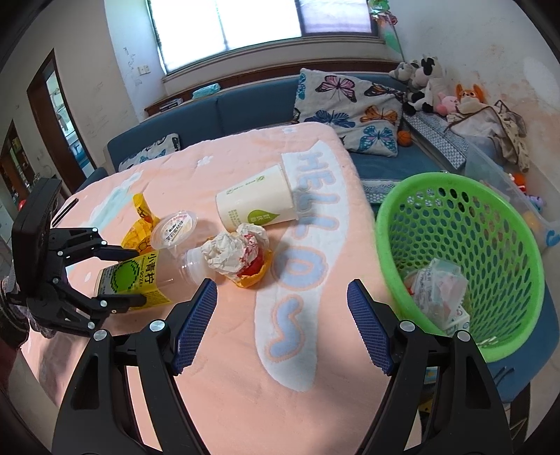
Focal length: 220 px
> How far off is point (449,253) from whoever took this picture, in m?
roughly 0.318 m
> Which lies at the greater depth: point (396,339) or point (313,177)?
point (313,177)
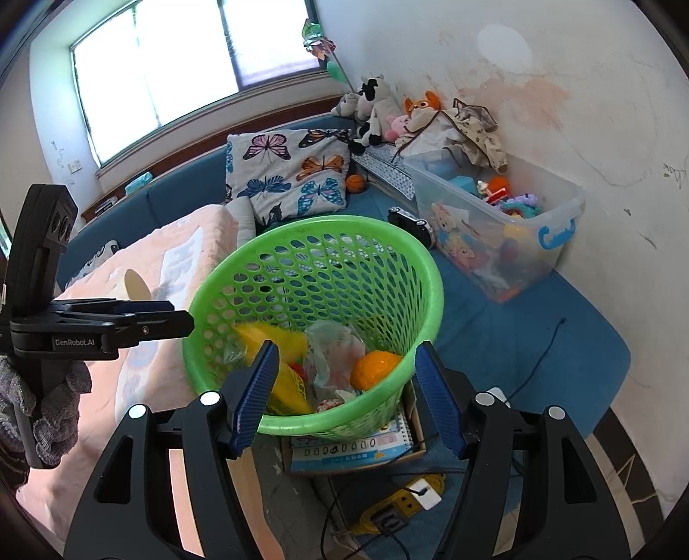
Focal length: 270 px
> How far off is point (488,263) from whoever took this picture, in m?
roughly 0.520 m
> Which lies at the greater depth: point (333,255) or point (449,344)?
point (449,344)
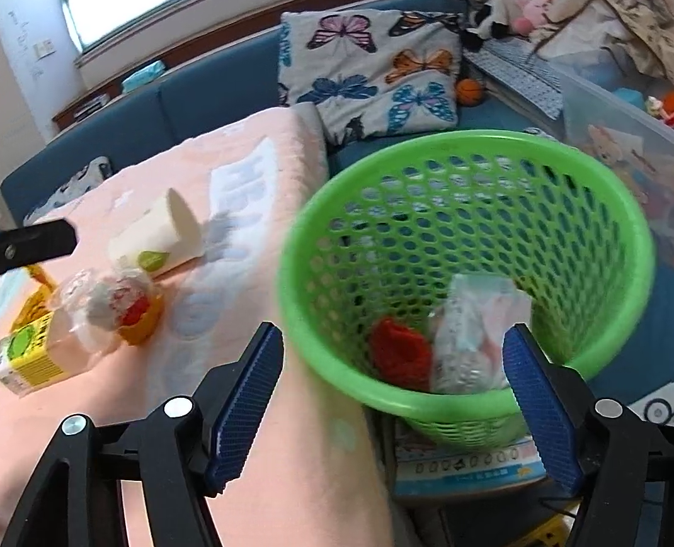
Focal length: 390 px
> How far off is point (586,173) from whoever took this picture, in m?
roughly 0.257 m
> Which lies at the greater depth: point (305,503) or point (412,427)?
point (412,427)
